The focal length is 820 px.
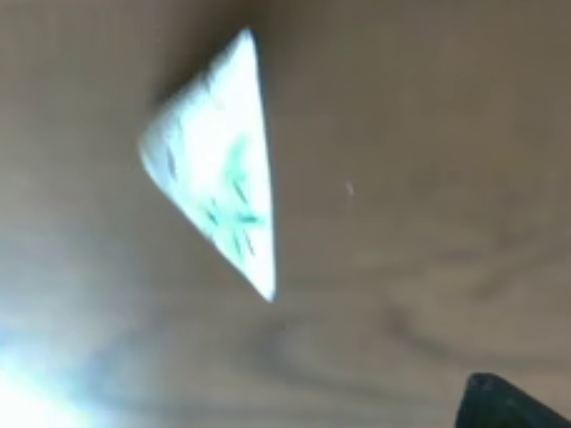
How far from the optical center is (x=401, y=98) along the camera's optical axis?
0.464 m

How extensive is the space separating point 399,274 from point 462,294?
37mm

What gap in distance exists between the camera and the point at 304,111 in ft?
1.486

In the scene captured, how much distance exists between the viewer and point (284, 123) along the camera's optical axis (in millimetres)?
451

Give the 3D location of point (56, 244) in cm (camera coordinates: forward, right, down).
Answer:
(42.9, -12.4, 1.7)

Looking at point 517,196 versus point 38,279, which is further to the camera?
point 517,196

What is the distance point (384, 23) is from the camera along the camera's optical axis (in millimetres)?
458

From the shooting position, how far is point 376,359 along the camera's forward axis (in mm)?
475

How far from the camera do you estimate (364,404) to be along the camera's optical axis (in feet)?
1.561

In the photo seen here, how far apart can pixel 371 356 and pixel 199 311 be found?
0.324ft

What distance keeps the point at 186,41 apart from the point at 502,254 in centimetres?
21.0

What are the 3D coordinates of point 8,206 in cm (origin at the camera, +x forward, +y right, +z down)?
(42.2, -14.9, -0.3)

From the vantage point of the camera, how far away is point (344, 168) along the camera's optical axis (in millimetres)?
461

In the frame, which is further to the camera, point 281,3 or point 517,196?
point 517,196

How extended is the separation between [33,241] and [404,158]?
0.208 m

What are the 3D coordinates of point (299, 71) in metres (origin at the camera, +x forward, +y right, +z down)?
(0.450, 0.006, -0.078)

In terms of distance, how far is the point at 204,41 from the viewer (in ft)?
1.433

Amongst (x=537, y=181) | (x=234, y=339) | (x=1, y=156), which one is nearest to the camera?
(x=1, y=156)

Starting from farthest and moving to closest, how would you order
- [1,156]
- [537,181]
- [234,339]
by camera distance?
[537,181]
[234,339]
[1,156]

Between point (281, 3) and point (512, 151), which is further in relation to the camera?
point (512, 151)

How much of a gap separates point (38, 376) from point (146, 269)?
0.272 ft

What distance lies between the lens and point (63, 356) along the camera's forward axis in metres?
0.436

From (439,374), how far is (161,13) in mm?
251
